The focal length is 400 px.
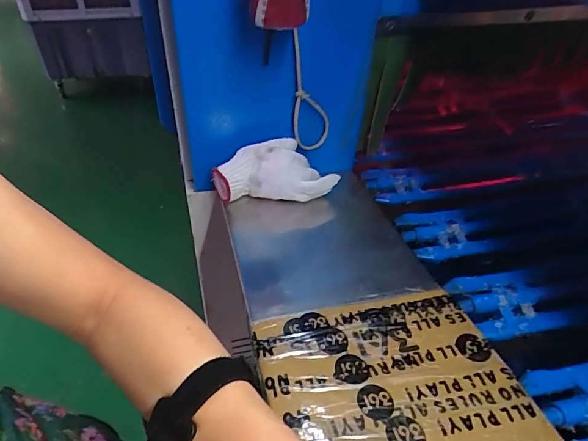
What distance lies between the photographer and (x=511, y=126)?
91.6cm

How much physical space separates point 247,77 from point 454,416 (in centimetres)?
52.8

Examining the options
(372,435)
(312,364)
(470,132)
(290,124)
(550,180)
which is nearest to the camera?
(372,435)

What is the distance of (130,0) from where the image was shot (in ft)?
7.49

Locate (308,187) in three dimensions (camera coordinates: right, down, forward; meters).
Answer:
(0.020, -0.050, 0.607)

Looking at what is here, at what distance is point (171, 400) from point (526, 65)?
0.85 m

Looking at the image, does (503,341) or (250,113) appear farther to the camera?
(250,113)

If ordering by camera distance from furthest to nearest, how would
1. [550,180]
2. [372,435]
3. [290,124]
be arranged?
[550,180], [290,124], [372,435]

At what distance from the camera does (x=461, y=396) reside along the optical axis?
400 millimetres

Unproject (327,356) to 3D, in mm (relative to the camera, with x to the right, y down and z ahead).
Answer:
(34, 143, 423)

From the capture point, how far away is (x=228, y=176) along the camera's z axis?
583 mm

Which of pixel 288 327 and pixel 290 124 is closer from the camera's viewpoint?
pixel 288 327

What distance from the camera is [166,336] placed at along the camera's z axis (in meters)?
0.28

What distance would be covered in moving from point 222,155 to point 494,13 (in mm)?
529

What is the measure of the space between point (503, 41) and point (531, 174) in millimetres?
238

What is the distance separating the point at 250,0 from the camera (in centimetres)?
48.0

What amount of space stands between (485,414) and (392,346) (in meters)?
0.10

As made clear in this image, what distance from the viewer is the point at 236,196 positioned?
61.3 cm

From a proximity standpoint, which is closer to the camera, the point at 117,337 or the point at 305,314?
the point at 117,337

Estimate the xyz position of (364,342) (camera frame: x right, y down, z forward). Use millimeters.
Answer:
(75, 132, 439)

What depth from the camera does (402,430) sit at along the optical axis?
0.37 meters

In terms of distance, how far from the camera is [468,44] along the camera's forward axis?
0.70 metres

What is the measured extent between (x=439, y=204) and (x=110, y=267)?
1.856ft
